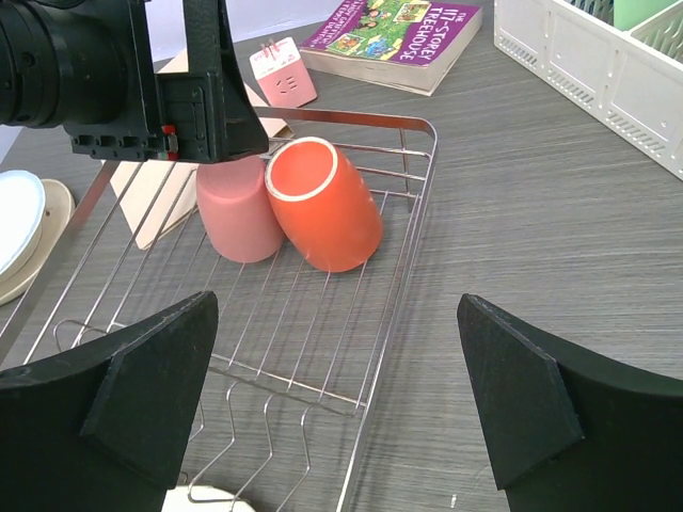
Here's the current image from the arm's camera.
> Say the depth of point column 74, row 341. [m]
0.463 meters
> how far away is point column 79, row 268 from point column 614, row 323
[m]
0.487 meters
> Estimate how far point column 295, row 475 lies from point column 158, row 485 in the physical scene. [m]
0.255 meters
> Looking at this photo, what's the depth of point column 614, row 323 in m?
0.313 meters
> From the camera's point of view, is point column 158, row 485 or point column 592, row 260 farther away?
point column 592, row 260
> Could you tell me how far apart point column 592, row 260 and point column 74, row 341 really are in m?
0.529 meters
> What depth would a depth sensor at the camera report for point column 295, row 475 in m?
0.330 meters
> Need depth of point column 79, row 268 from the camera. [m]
0.421 meters
